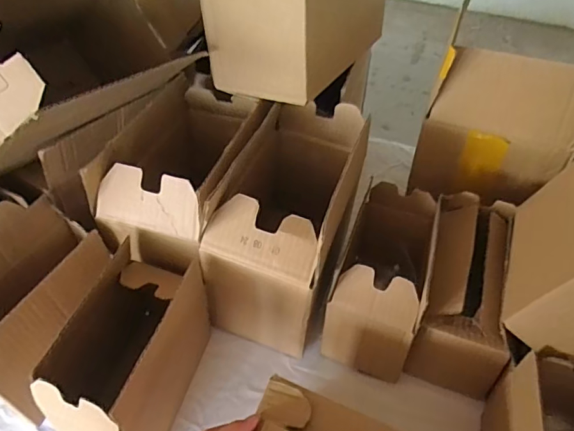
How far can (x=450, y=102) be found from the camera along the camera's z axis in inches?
22.65

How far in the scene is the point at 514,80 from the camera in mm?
545

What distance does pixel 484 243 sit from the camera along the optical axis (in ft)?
1.71

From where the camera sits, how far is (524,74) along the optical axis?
0.54m

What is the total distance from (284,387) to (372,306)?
0.12 m

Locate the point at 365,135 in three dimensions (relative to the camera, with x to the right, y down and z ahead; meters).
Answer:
(0.093, -0.095, 0.540)

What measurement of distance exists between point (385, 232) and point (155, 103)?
0.35 m

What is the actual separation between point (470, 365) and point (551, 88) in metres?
0.33

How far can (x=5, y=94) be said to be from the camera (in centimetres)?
41.1

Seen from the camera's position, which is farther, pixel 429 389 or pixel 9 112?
pixel 429 389

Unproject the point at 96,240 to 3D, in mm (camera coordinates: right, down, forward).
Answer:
(-211, 27, 502)

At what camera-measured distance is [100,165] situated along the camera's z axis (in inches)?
19.58

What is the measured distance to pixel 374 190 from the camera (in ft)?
1.92

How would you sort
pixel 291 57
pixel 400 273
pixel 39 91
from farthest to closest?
pixel 400 273 → pixel 291 57 → pixel 39 91

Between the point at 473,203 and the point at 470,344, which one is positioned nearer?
the point at 470,344

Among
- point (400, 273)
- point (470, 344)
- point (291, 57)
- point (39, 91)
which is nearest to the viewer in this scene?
point (39, 91)

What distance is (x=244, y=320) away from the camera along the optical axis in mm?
548

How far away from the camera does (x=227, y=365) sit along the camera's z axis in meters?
0.56

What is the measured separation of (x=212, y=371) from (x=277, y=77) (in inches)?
14.28

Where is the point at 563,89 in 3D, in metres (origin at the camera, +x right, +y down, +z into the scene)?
(0.323, -0.147, 0.529)

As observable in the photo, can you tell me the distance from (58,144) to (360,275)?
1.215ft

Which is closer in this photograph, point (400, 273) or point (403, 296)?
point (403, 296)

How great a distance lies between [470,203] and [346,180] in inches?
7.25
